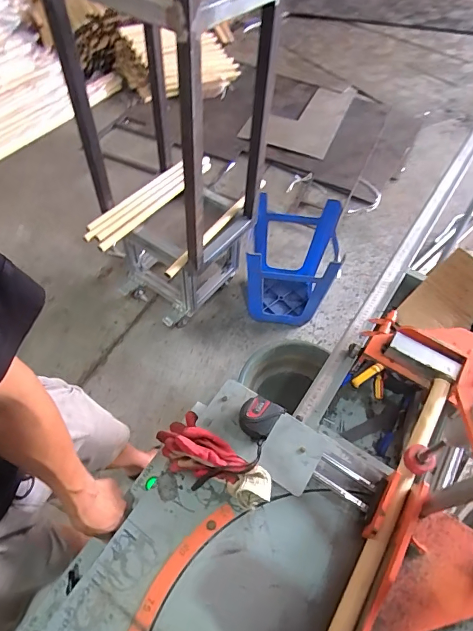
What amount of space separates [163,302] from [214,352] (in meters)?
0.326

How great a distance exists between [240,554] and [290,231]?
164.6 centimetres

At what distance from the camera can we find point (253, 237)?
1659 millimetres

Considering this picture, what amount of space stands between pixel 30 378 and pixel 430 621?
61.5 centimetres

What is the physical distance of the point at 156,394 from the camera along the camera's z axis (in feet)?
4.832

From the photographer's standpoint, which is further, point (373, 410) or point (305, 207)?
point (305, 207)

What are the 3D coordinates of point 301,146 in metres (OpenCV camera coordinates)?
(0.442, -1.154, 2.695)

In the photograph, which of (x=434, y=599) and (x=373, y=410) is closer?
(x=434, y=599)

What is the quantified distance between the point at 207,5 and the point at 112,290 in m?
1.201

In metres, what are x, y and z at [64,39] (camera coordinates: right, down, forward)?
(-0.409, -0.657, 0.939)

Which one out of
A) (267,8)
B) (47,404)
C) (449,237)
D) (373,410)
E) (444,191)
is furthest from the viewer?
(449,237)

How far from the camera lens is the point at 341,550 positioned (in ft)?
1.961

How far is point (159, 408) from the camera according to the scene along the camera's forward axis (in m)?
1.455

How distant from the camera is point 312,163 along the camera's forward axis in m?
2.317

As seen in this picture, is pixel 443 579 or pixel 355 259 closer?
pixel 443 579

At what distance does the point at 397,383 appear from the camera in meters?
0.864

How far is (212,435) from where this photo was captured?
643 millimetres

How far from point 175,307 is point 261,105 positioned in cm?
81.9

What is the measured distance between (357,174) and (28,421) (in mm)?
2220

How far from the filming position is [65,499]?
52.8cm

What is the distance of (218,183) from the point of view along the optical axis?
2244 millimetres

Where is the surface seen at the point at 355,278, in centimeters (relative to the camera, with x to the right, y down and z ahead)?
(56.2, -17.3, 186.2)

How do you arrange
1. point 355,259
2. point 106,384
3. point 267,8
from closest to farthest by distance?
point 267,8
point 106,384
point 355,259
